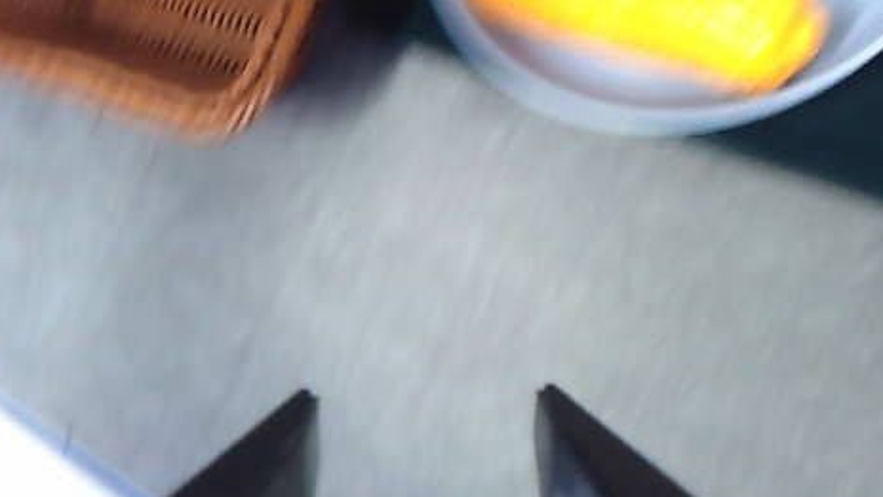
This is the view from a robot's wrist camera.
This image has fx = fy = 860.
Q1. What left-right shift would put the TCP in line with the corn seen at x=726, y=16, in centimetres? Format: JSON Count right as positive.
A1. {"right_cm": 10.0}

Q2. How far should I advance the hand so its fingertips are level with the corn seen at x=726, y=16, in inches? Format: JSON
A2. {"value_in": 7.3}

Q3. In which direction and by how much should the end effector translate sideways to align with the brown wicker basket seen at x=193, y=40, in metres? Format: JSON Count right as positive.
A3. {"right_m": -0.112}

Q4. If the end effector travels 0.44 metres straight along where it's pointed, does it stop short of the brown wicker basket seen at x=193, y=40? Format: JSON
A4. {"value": false}

